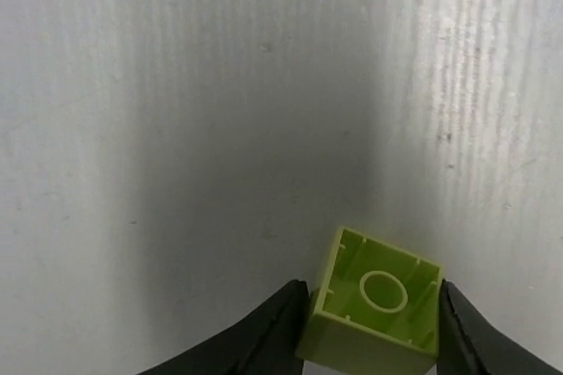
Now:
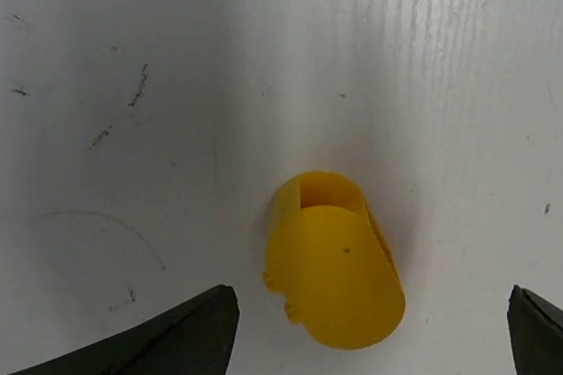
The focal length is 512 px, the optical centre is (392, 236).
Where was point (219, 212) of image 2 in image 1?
out of view
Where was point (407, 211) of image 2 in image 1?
out of view
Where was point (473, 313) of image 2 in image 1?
out of view
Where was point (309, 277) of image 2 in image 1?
out of view
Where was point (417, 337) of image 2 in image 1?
out of view
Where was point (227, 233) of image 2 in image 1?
out of view
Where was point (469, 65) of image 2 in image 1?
out of view
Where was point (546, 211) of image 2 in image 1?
out of view
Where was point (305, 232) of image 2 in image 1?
out of view
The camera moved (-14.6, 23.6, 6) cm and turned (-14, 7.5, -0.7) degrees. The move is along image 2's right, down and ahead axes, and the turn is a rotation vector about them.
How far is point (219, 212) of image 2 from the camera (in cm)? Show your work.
Match in image 1: out of view, so can't triangulate
Depth ≈ 19.6 cm
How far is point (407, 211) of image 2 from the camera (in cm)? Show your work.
Match in image 1: out of view, so can't triangulate
Depth ≈ 21.0 cm
